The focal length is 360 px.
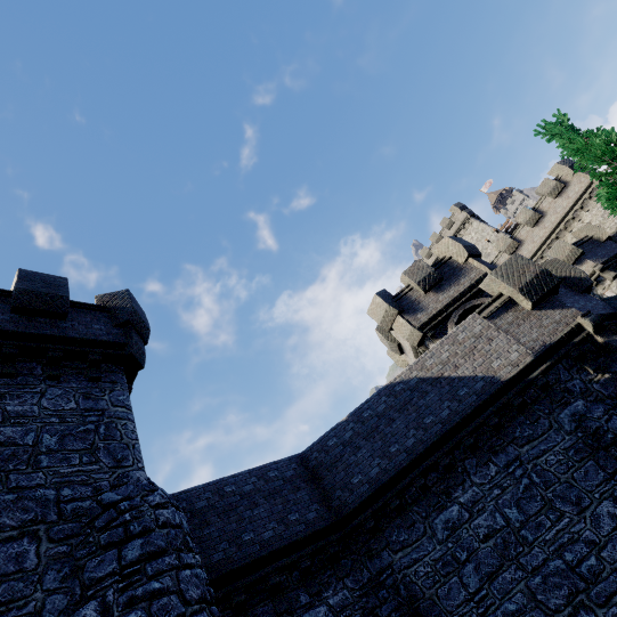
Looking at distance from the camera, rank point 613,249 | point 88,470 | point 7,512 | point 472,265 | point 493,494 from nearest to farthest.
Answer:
point 7,512
point 88,470
point 493,494
point 472,265
point 613,249

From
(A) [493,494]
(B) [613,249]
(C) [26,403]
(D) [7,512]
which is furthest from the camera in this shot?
(B) [613,249]

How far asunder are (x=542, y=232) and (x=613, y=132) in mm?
27969

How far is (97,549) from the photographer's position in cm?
689

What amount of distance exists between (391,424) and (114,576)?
877cm

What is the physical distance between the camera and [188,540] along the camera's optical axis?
7.83m

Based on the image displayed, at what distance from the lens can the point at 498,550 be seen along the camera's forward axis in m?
10.1

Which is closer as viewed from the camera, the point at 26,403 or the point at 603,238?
the point at 26,403

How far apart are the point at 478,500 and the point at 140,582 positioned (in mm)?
9129

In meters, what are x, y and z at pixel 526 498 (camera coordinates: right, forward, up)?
(6.16, 10.48, -5.38)

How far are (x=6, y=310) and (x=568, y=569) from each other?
1648 cm

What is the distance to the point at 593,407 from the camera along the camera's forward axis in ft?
35.8

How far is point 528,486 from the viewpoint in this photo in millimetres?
10617

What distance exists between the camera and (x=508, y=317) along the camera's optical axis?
1317cm

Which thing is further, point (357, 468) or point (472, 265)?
point (472, 265)

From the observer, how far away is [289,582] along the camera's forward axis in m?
10.1

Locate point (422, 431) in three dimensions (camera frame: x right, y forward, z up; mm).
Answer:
(3738, 12070, -4040)

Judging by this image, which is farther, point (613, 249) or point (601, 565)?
point (613, 249)

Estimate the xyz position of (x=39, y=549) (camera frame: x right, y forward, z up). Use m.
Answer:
(-4.86, 6.55, -4.34)

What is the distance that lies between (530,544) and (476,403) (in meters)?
3.85

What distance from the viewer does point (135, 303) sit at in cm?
1310

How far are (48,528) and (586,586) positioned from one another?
12.2 metres

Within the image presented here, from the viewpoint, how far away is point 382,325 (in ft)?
66.9
